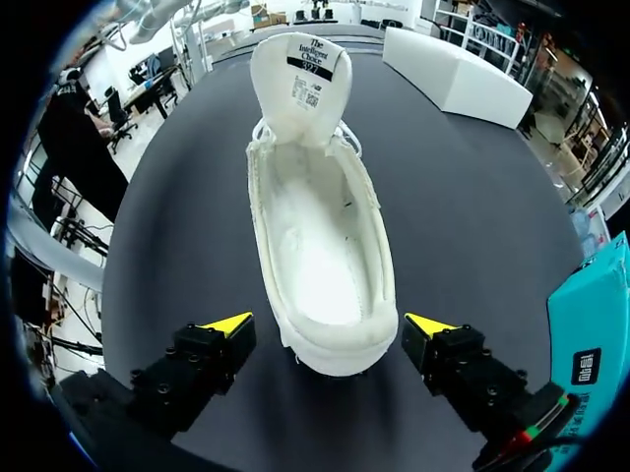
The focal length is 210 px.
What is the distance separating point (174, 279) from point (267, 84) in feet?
0.73

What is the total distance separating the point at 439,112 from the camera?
326 mm

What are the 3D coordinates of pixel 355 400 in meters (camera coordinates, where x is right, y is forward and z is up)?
(0.023, 0.145, -0.143)

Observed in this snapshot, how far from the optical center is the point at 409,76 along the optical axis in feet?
1.24

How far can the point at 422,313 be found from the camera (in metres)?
0.18

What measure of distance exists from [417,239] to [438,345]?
0.15 metres

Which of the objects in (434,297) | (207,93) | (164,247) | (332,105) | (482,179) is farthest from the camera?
(207,93)

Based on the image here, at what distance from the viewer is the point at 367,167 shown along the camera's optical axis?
24.9cm

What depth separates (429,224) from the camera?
0.21 metres

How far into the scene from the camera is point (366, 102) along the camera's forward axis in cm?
32.6

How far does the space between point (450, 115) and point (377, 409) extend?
0.51 m

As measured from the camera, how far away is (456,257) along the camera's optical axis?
0.653 ft

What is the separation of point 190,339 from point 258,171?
0.10 metres

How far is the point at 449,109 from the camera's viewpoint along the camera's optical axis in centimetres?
32.2

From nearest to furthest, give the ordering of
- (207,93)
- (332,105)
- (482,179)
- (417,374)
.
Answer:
(332,105) → (417,374) → (482,179) → (207,93)

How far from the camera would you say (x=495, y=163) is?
269mm

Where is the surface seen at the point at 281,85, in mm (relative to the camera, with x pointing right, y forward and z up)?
(-34, 109, 108)

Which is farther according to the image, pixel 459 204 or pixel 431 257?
pixel 459 204

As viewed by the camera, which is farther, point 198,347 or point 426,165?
point 426,165

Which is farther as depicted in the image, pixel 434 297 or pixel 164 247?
pixel 164 247

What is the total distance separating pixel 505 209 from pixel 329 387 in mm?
330

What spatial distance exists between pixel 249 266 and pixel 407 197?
0.19 metres

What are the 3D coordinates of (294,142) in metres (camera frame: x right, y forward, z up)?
(-0.027, 0.144, 0.077)
